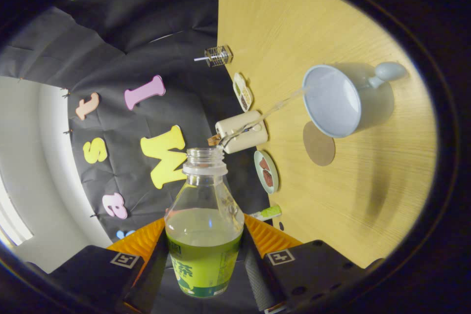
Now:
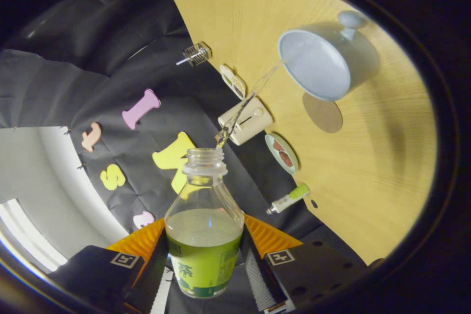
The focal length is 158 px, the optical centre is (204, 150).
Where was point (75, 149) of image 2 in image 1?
[68, 114]
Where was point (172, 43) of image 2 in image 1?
[196, 38]
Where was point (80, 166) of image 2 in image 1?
[66, 131]
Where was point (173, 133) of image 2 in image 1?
[168, 124]
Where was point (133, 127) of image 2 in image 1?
[130, 108]
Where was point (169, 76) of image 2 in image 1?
[182, 68]
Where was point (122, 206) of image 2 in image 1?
[95, 182]
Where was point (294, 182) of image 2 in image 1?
[268, 202]
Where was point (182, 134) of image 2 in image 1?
[175, 127]
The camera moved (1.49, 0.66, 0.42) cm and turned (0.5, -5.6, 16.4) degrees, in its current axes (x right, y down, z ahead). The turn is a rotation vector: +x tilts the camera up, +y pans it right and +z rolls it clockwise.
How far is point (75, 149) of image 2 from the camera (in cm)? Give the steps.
Same point in image 1: (68, 114)
Lens distortion: too large to triangulate
Estimated depth ≈ 112.6 cm
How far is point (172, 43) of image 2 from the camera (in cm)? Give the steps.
Same point in image 1: (196, 38)
Lens distortion: too large to triangulate
Estimated depth ≈ 80.4 cm
